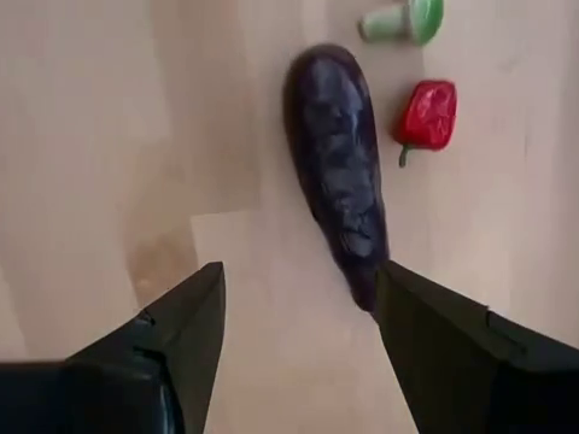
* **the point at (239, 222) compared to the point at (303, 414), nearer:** the point at (239, 222)
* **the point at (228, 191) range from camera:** 9.2 inches
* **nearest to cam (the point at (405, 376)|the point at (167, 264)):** the point at (405, 376)
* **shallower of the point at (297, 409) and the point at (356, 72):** the point at (356, 72)
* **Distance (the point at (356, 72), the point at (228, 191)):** 3.8 inches
